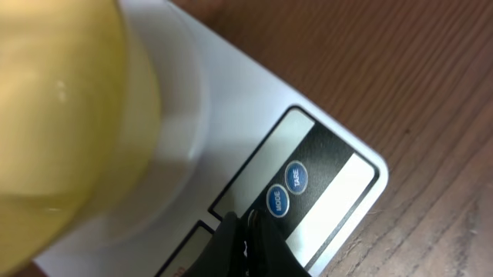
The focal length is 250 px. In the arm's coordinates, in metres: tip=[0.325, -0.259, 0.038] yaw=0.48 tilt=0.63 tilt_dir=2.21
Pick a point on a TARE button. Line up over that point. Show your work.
TARE button: pixel (278, 197)
Spot straight below the gripper: (252, 217)
Offset right in the image ≈ 0.012 m
Offset up in the image ≈ 0.010 m
Image right, in the arm's axes = (cos(yaw), sin(yaw)) = (cos(0.48), sin(0.48)) = (0.887, 0.462)
Image up, in the arm's axes = (-sin(yaw), cos(yaw)) = (-0.462, 0.887)
Move = offset right · image right + offset up · image up = 0.012 · (0.887, 0.462) + 0.010 · (-0.462, 0.887) = (0.006, 0.014) m
New position = tip + move = (0.325, -0.259) + (0.006, 0.014) = (0.331, -0.245) m
Distance to move = √(0.006² + 0.014²) = 0.015 m
Already lined up (within 0.02 m)? 0.015 < 0.02, so yes
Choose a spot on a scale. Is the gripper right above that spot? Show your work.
Scale: pixel (256, 152)
Spot straight below the gripper: (252, 217)
Offset right in the image ≈ 0.001 m
Offset up in the image ≈ 0.031 m
Image right, in the arm's axes = (cos(yaw), sin(yaw)) = (cos(0.48), sin(0.48)) = (0.887, 0.462)
Image up, in the arm's axes = (-sin(yaw), cos(yaw)) = (-0.462, 0.887)
Move = offset right · image right + offset up · image up = 0.001 · (0.887, 0.462) + 0.031 · (-0.462, 0.887) = (-0.013, 0.028) m
New position = tip + move = (0.325, -0.259) + (-0.013, 0.028) = (0.312, -0.231) m
Distance to move = √((-0.013)² + 0.028²) = 0.031 m
Lined up (within 0.02 m)? 0.031 ≥ 0.02, so no
